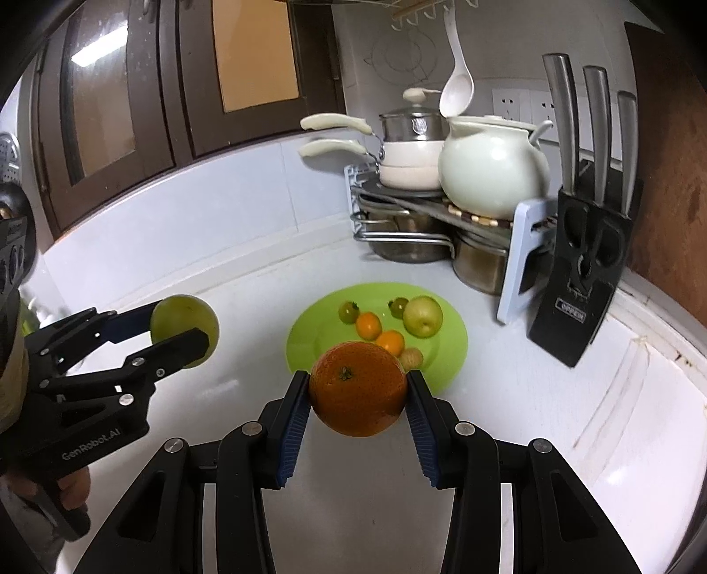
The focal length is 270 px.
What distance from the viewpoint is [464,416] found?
0.243 metres

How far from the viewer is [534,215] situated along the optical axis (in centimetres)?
24.0

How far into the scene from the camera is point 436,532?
15.5cm

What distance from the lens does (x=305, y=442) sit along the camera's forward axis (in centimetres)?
24.1

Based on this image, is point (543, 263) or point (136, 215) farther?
point (136, 215)

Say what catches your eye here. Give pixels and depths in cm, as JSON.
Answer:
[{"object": "orange", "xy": [358, 389], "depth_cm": 9.6}, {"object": "green plate", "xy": [309, 335], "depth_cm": 34.9}]

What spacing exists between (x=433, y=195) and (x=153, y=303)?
1.285 ft

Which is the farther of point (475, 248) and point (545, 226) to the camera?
point (475, 248)

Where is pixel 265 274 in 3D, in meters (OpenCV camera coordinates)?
(-0.186, -0.059, 0.528)

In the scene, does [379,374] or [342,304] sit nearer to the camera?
[379,374]

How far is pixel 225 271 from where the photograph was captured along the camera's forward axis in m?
0.513

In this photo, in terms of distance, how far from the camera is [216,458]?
0.063 m

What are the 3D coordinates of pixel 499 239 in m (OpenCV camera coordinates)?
(0.164, -0.073, 0.277)

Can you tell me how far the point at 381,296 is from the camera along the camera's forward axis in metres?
0.400

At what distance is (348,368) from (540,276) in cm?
39.8

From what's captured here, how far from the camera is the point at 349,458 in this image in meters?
0.224

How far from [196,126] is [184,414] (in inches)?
20.85

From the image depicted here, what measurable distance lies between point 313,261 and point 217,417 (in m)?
0.364
